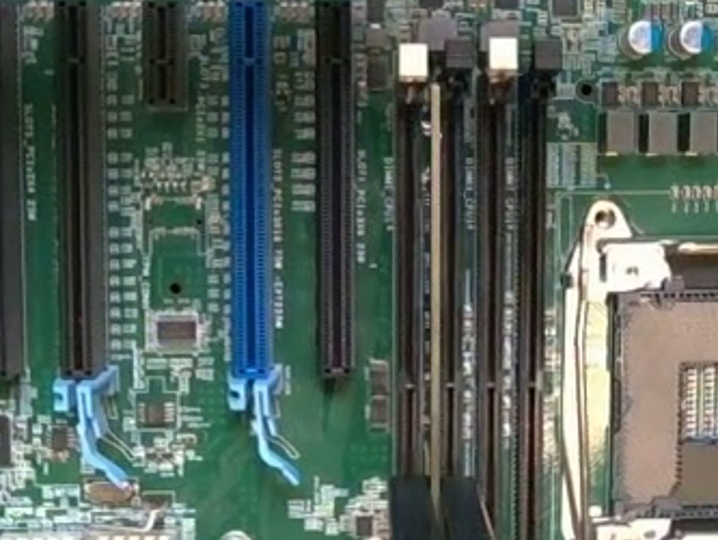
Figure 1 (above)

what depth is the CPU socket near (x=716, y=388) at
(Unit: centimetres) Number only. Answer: 22.0
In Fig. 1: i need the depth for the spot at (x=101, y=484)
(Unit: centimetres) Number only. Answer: 22.0
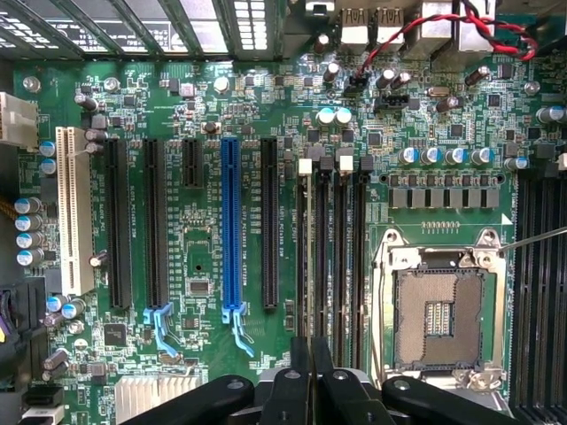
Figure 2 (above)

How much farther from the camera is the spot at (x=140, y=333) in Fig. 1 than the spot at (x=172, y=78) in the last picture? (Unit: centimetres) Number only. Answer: 2.8
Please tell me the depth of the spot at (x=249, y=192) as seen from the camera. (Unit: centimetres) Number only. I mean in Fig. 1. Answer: 20.4
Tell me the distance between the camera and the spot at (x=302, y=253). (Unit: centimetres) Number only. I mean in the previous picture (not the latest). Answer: 21.4
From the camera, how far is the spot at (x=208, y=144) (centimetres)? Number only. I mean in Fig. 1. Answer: 20.9
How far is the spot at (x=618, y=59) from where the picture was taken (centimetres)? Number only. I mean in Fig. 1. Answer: 20.9
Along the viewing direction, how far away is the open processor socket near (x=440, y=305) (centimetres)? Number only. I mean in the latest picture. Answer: 19.8
